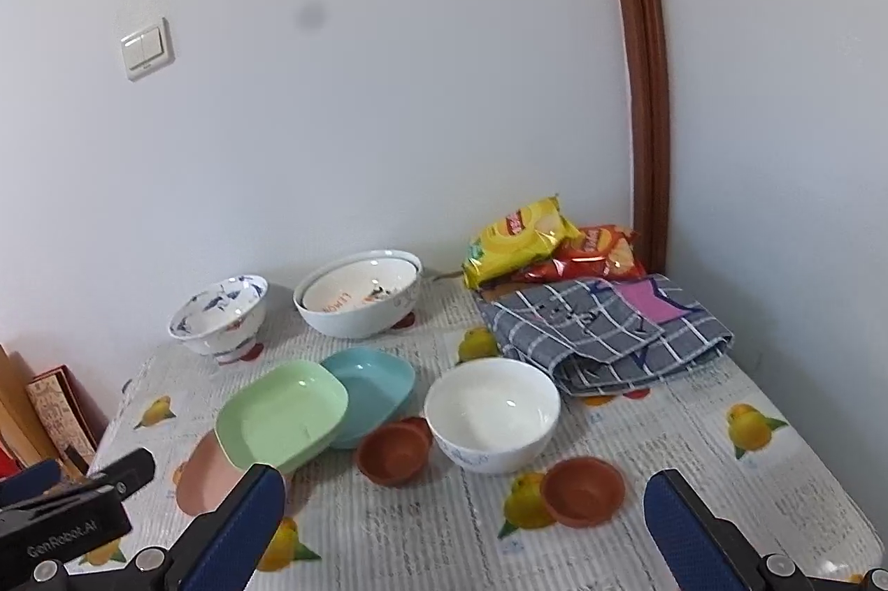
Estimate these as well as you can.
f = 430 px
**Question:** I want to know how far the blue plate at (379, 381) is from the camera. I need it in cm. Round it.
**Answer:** about 52 cm

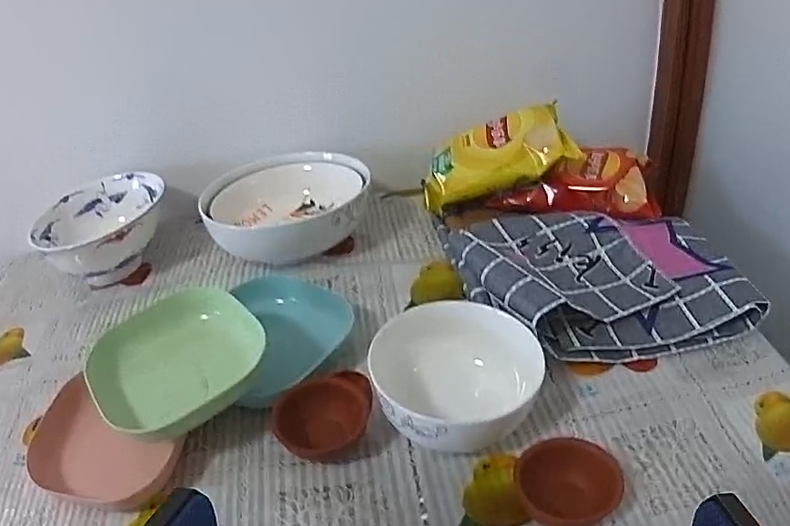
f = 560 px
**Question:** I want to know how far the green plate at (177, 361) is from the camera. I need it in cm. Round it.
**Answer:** about 42 cm

